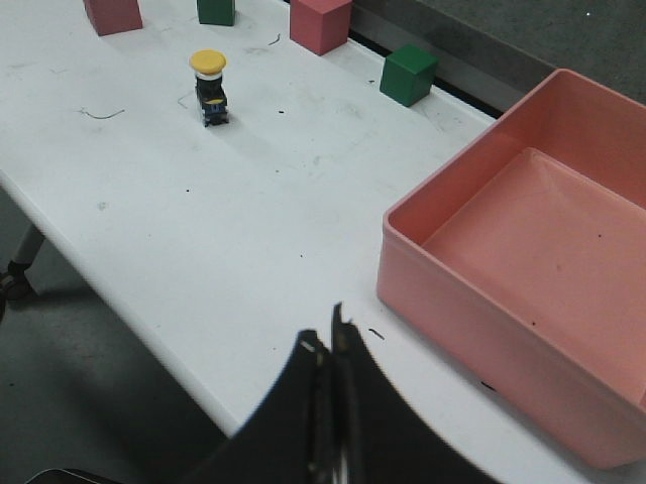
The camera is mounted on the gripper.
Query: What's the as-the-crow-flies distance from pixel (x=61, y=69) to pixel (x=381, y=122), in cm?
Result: roughly 40.0 cm
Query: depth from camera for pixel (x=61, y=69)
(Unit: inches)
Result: Roughly 24.4 in from the viewpoint.
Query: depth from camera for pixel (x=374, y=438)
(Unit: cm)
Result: It's roughly 7.0 cm from the lens.
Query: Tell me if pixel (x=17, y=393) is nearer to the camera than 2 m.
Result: yep
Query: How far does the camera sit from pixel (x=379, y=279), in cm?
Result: It's roughly 42.4 cm from the lens.
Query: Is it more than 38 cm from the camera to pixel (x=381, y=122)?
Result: yep
